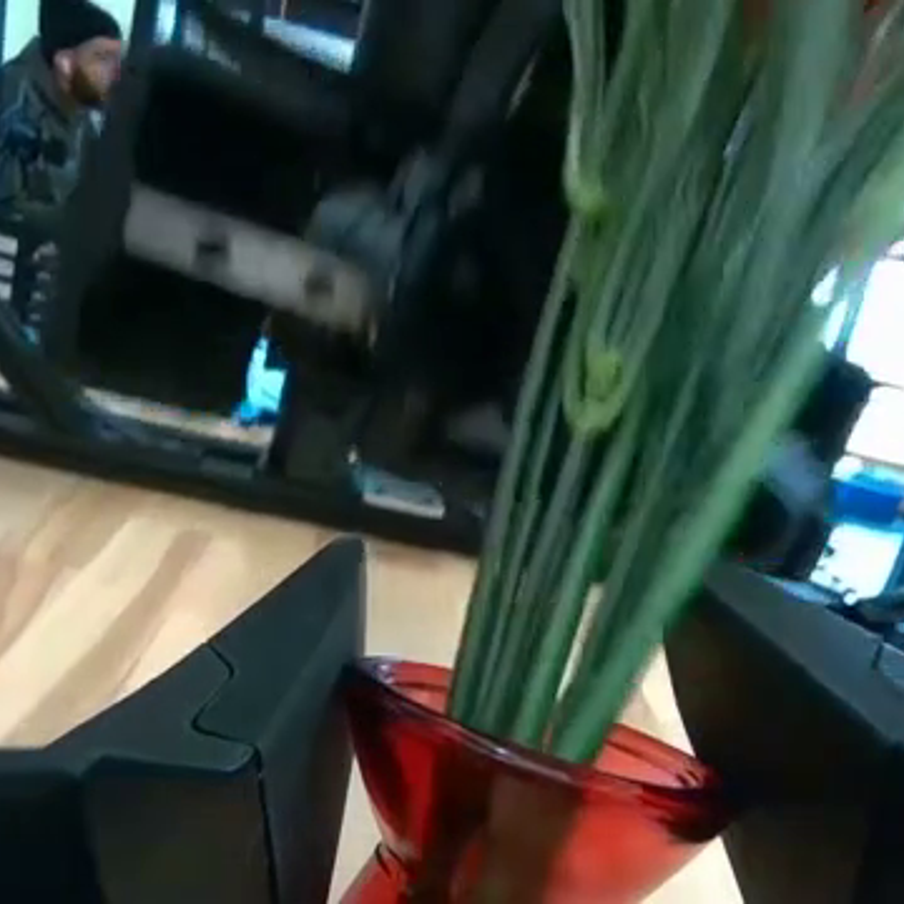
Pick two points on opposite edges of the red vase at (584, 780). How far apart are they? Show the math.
Actual size ≈ 3.7 cm
Opposite edges: (365, 780), (714, 780)
Apparent size = 714 - 365 = 349 px
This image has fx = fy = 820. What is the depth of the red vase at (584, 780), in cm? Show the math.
Distance from the camera = focal length * actual size / apparent size = 820 * 3.7 / 349 = 8.7 cm
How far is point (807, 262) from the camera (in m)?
0.08
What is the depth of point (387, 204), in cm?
14.5
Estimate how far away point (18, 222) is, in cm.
150.7
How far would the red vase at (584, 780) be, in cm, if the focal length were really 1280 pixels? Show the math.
Distance from the camera = focal length * actual size / apparent size = 1280 * 3.7 / 349 = 13.6 cm
